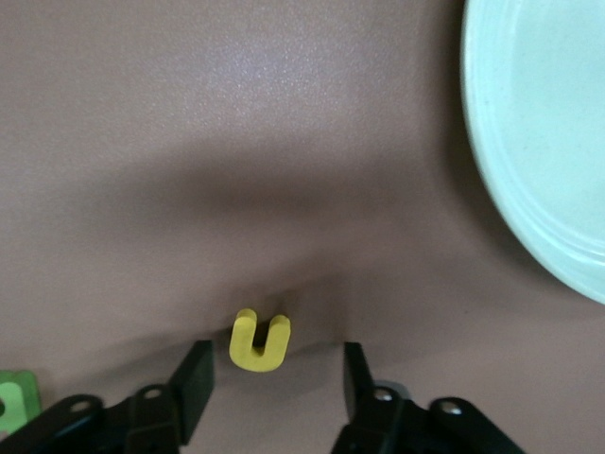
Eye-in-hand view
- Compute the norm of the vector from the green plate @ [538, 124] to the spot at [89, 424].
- 18.0 centimetres.
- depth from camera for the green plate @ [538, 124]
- 13.8 centimetres.
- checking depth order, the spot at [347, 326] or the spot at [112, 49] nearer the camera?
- The spot at [112, 49].
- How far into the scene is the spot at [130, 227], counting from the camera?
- 14.3 centimetres.
